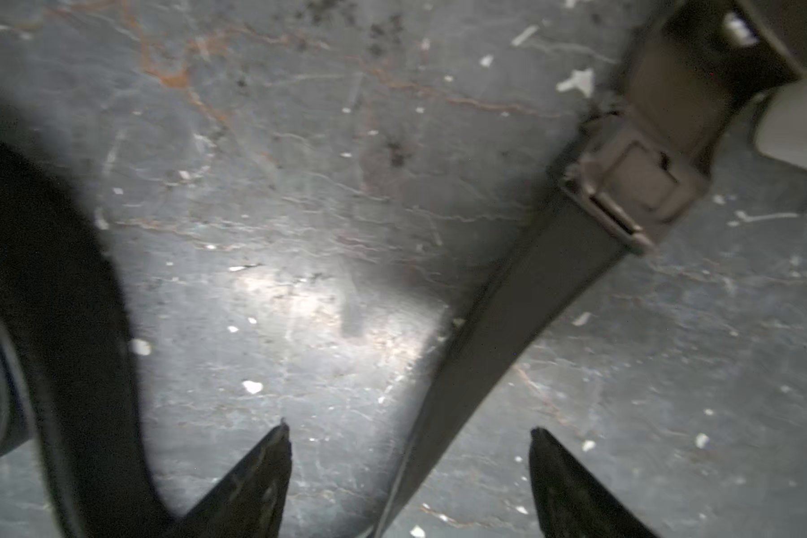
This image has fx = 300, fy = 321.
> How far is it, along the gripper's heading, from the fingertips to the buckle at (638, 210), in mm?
32 millimetres
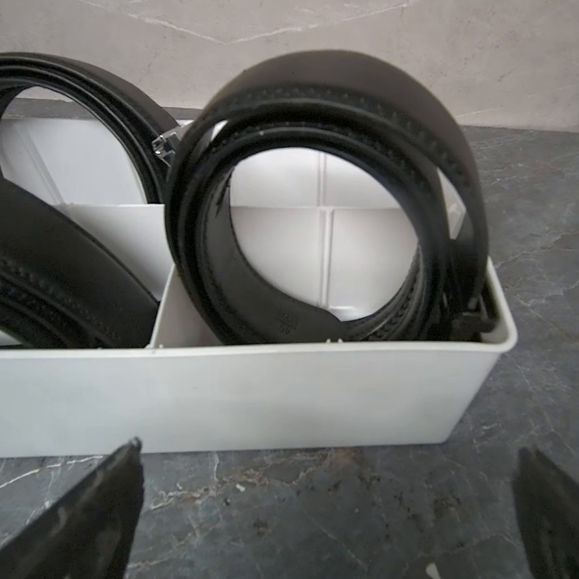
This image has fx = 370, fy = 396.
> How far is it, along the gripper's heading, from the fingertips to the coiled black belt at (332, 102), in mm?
52 millimetres
